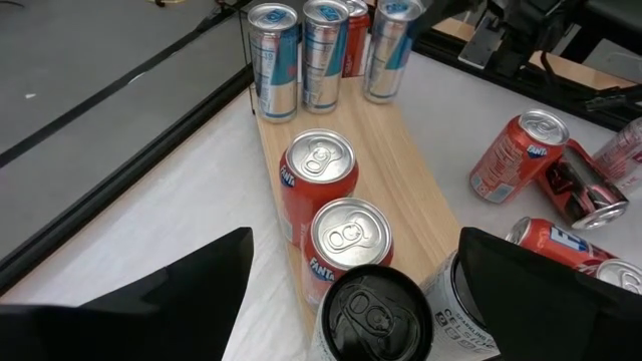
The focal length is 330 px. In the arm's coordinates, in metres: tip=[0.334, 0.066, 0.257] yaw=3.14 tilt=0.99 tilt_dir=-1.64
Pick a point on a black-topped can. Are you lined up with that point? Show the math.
Black-topped can: at (373, 313)
Where the gripper would land, going straight down: (332, 298)
Gap right in the image ≈ 0.020 m
Gap up in the image ≈ -0.007 m
Image right, in the arm's axes = (cos(yaw), sin(yaw)) = (cos(3.14), sin(3.14)) = (-1.000, 0.002)
Image up, in the arm's axes = (-sin(yaw), cos(yaw)) = (-0.002, -1.000)
Move = gap right × image right + gap up × image up = 0.020 × (-1.000, 0.002) + (-0.007) × (-0.002, -1.000) = (-0.020, 0.007) m
Goal = tip + move = (0.334, 0.066) + (-0.020, 0.007) = (0.314, 0.073) m
Distance to move = √((-0.020)² + 0.007²) = 0.021 m
Lined up (within 0.02 m)? 0.021 ≥ 0.02, so no
